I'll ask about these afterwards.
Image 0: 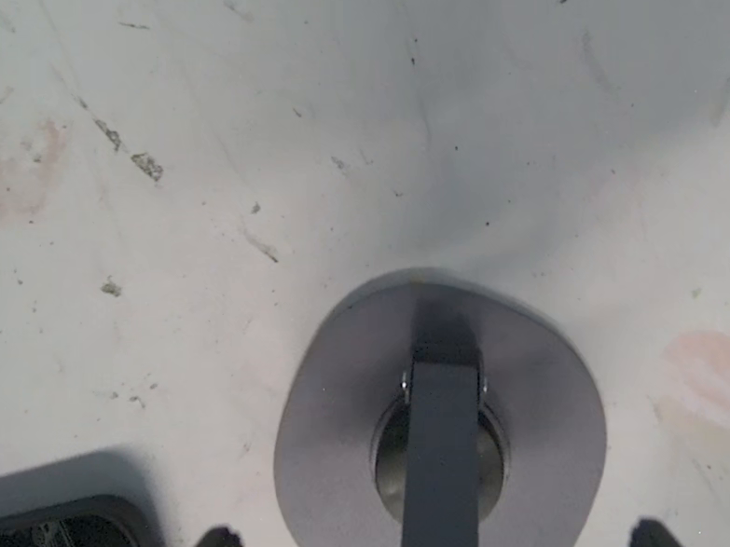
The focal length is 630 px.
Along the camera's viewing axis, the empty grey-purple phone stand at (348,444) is seventeen centimetres out.
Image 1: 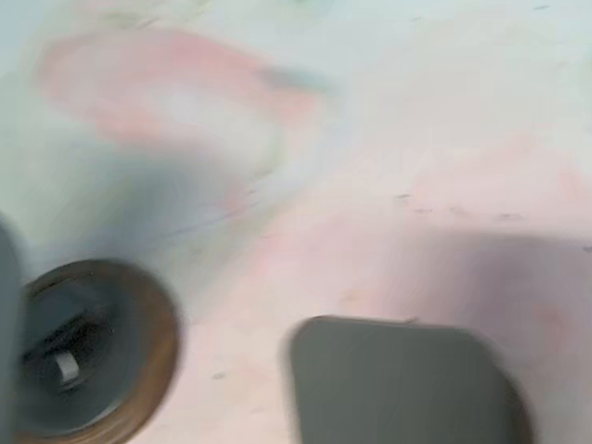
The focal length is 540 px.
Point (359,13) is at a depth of thirty-six centimetres.
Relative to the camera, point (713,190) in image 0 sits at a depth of fifteen centimetres.
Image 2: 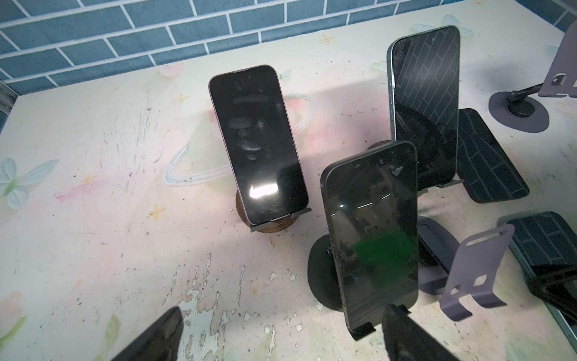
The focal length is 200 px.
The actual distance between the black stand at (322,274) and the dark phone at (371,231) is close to eleven centimetres.
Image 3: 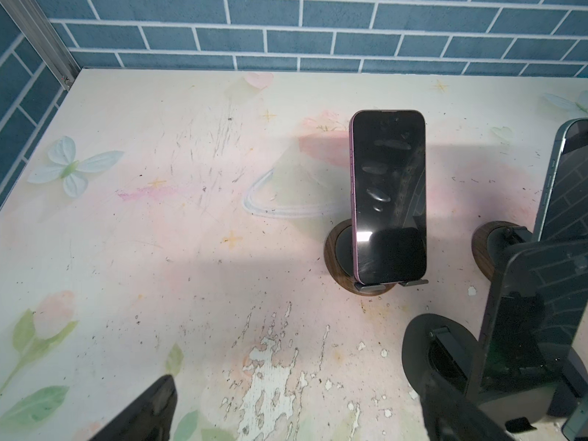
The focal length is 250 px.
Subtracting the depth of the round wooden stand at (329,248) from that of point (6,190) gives ten centimetres.
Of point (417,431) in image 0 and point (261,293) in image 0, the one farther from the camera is point (261,293) in image 0.
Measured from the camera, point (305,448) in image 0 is seventeen centimetres away.
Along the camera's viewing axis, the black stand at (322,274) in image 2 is twenty-four centimetres out.
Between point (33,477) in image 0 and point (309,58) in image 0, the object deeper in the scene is point (33,477) in image 0.
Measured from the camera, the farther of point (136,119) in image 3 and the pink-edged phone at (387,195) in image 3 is point (136,119) in image 3.
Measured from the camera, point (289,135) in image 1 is thirty-three centimetres away.
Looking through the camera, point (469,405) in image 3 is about seven centimetres away.
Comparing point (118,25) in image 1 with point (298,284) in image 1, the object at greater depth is point (118,25) in image 1.
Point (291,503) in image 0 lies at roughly eighteen centimetres from the camera.
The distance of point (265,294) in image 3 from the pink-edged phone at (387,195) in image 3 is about sixteen centimetres.
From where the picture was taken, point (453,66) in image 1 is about thirty-two centimetres away.
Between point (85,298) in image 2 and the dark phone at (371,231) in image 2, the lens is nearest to the dark phone at (371,231) in image 2.
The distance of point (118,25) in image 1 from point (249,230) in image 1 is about sixteen centimetres.
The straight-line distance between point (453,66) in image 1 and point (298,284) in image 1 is fifteen centimetres.
